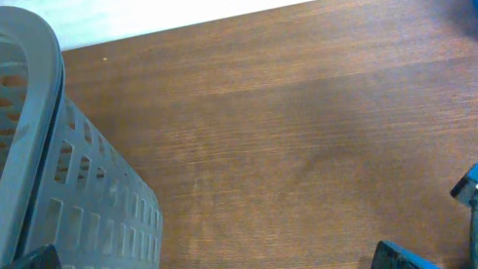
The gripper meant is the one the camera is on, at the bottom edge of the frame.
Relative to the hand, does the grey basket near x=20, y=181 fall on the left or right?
left
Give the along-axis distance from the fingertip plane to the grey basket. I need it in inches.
2.0 inches
